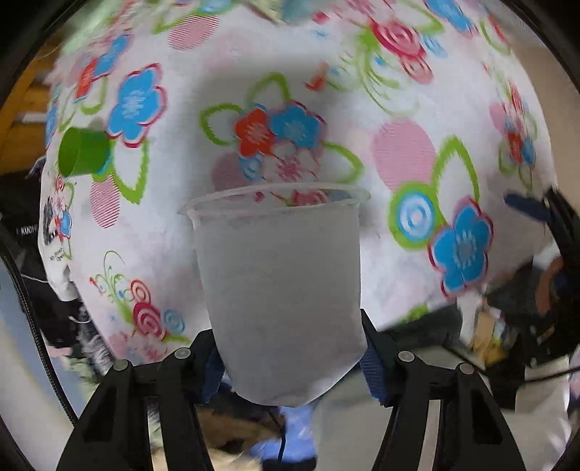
[INFO] distance from camera to the frosted translucent cup at 281,290: 8.2 centimetres
[INFO] depth to pixel 220,282: 8.1 centimetres
[INFO] lens-to-pixel 355,71 distance: 10.5 centimetres
[INFO] pixel 260,246 vs pixel 155,166 farther: Pixel 155,166
[INFO] sensor-to-pixel 312,371 distance: 8.7 centimetres
[INFO] true distance the frosted translucent cup at 281,290 to pixel 252,163: 8.7 centimetres
[INFO] pixel 164,372 depth value: 6.2 centimetres
[INFO] pixel 252,163 distance from viewpoint: 13.1 centimetres
